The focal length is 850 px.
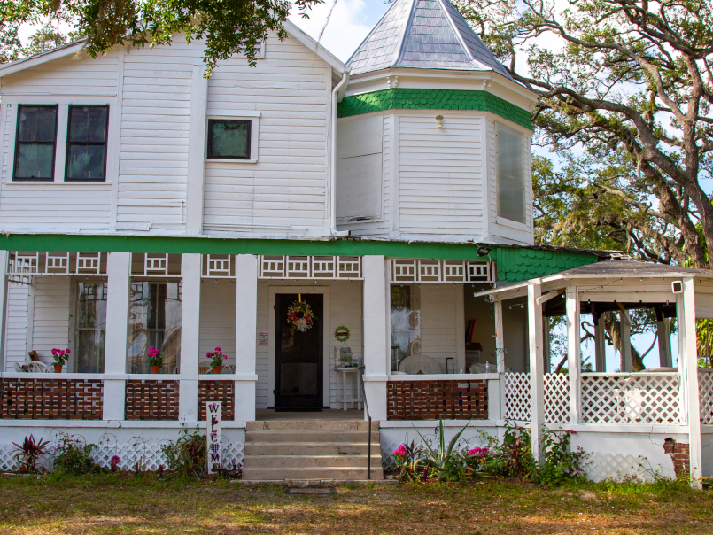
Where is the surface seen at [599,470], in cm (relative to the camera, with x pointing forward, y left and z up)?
(1302, -370, -310)

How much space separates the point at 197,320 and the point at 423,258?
12.9 ft

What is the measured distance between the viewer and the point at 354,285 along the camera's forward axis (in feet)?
53.2

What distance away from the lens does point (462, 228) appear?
1550cm

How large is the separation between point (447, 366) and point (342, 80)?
5640 millimetres

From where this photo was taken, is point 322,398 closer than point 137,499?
No

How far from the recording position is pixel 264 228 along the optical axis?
582 inches

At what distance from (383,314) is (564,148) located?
50.8 ft

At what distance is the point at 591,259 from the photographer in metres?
16.3

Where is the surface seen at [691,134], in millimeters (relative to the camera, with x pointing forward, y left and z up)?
(23286, -9148, 3648)

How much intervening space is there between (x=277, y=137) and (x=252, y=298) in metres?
3.01

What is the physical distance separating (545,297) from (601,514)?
401 cm

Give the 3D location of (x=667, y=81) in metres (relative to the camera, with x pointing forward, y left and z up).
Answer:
(24.95, -9.11, 5.45)

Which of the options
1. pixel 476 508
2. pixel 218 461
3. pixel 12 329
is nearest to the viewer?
pixel 476 508

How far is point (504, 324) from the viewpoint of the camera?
55.6 feet

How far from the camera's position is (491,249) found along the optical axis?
14780 millimetres

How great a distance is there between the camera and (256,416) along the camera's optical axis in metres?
14.5

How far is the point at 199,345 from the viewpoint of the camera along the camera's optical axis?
15637mm

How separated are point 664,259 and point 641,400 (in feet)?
54.7

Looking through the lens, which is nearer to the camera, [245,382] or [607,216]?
[245,382]

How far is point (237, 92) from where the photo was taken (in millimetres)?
15086

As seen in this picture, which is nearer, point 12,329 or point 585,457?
point 585,457

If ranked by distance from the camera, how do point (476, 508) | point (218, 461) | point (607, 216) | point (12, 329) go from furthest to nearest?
point (607, 216)
point (12, 329)
point (218, 461)
point (476, 508)
